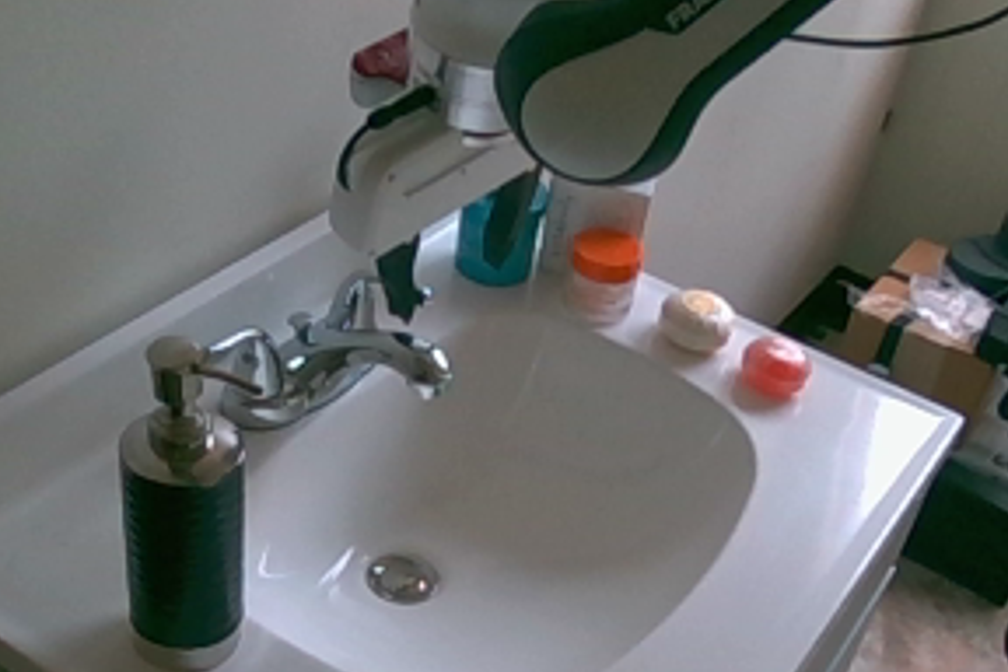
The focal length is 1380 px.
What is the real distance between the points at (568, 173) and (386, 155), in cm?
14.6
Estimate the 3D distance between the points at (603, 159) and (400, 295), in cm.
27.9
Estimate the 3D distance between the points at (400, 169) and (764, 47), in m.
0.251
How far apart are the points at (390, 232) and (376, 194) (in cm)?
4.1
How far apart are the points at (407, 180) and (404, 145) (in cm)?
2.8
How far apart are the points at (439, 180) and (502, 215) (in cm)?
12.0
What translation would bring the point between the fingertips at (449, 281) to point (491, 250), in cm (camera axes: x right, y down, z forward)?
2.9, -2.5, 1.2
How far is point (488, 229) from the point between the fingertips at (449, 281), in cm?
4.6
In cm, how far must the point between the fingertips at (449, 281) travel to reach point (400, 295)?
5.6
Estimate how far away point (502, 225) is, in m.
0.958
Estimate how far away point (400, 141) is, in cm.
79.6
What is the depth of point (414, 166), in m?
0.810
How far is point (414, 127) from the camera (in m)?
0.804
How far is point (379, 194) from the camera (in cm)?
80.5
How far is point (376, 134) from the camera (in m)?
0.788
